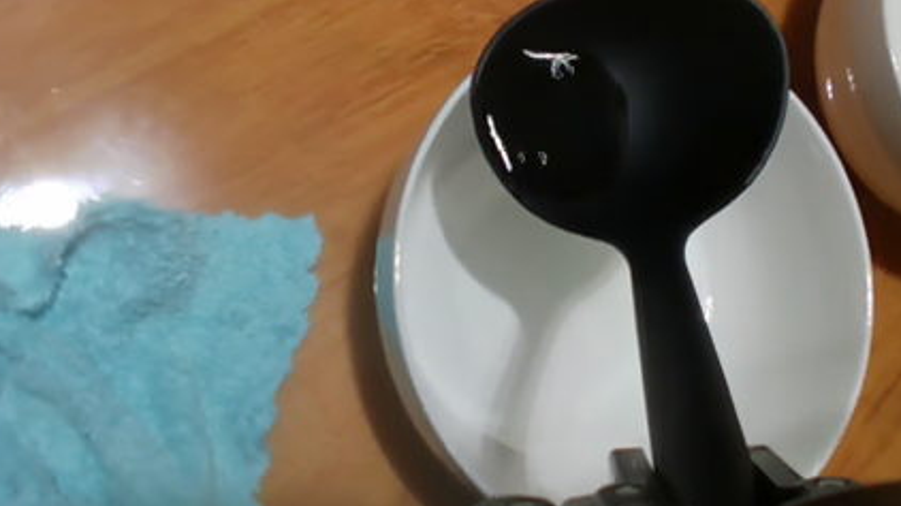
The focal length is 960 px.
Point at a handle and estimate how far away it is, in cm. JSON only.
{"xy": [705, 468], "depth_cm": 15.1}
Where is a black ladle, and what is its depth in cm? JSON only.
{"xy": [628, 95], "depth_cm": 23.5}
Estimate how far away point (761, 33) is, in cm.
22.6
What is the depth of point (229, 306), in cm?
34.4
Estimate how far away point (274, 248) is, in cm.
35.3
